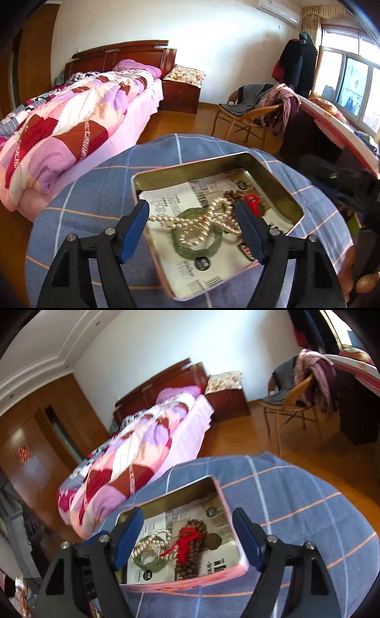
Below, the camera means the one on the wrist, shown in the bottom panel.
[INFO] range to the open pink tin box near (x=220, y=495): 19 cm
[INFO] range to the blue checked cloth near (x=296, y=499): 16 cm
[INFO] the bronze coin near (x=214, y=541) depth value: 18 cm
[INFO] the spot at pixel (x=223, y=361) depth estimate: 164 cm
